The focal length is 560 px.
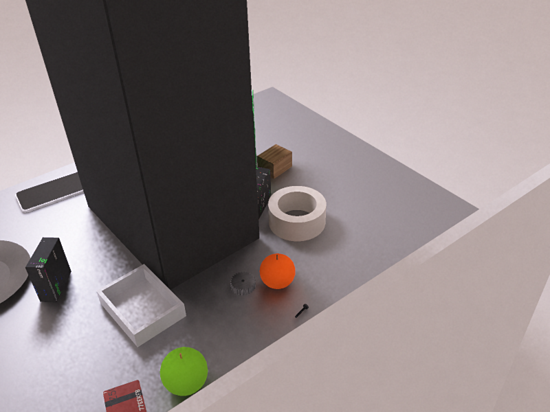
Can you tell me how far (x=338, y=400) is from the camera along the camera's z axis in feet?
2.41

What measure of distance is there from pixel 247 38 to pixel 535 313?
133.7 centimetres

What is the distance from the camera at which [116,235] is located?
1089 millimetres

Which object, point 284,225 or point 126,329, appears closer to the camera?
point 126,329

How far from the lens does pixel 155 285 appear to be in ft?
3.19

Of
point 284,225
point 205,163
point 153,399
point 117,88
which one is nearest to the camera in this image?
point 117,88

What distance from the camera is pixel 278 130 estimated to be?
1387mm

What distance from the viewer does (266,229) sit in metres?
1.10

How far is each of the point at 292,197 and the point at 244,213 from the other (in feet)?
0.48

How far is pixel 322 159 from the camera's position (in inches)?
50.56

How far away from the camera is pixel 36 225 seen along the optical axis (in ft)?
3.70

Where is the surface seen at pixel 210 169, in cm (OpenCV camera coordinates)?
(-10.4, -5.9, 90.7)

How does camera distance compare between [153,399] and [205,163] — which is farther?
[205,163]

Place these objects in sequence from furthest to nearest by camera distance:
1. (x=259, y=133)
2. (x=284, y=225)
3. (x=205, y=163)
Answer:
(x=259, y=133)
(x=284, y=225)
(x=205, y=163)

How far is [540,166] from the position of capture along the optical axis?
2.28 metres

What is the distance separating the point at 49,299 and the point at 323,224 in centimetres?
51.4

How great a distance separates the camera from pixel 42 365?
2.850 feet

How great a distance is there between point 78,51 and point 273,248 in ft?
1.59

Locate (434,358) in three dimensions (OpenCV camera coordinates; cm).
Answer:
(25.5, 24.4, 89.4)

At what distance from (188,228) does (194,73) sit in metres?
0.27

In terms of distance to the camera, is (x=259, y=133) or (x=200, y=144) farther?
(x=259, y=133)

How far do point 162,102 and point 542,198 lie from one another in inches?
22.69

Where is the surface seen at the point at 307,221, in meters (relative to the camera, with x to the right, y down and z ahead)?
(0.061, 0.029, 1.046)
